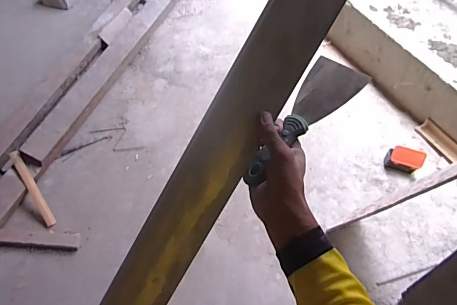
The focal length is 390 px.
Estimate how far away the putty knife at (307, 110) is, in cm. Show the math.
Opposite edges: (243, 181), (361, 72)
Actual size parallel to the image plane ≈ 20.2 cm
Apparent size = √((361 − 243)² + (181 − 72)²) = 161 px
Depth = focal length × actual size / apparent size = 390 × 20.2 / 161 = 48.9 cm
